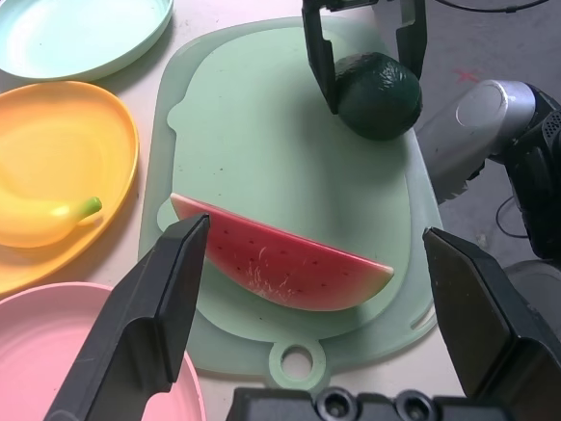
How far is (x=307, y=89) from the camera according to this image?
1.014 feet

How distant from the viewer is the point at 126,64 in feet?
1.139

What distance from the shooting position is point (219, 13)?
38.1cm

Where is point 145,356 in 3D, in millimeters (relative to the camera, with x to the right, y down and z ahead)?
(-29, 32, 82)

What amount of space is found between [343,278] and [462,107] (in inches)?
16.04

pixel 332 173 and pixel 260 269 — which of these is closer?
pixel 260 269

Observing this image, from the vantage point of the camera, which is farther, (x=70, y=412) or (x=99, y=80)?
(x=99, y=80)

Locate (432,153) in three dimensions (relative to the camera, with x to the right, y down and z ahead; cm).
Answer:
(21.1, -7.9, 52.7)

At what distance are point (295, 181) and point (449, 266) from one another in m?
0.168

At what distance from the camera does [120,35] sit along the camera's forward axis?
1.240 ft

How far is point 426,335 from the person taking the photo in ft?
0.678

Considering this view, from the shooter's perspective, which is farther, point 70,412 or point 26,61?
point 26,61

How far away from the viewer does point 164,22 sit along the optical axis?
14.03 inches

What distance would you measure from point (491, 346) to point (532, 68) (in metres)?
1.464

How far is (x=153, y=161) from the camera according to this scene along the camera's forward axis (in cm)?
29.0

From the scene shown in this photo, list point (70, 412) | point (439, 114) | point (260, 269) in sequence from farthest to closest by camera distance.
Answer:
point (439, 114) > point (260, 269) > point (70, 412)

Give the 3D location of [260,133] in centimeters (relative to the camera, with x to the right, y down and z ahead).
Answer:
(-1.5, -5.9, 29.1)

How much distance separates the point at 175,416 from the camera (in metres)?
0.196

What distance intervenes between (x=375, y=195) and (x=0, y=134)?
313 mm

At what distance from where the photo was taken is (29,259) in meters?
0.257

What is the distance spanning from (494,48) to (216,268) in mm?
1432

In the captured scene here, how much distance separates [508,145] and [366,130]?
291 millimetres

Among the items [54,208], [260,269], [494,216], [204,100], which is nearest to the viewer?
[260,269]
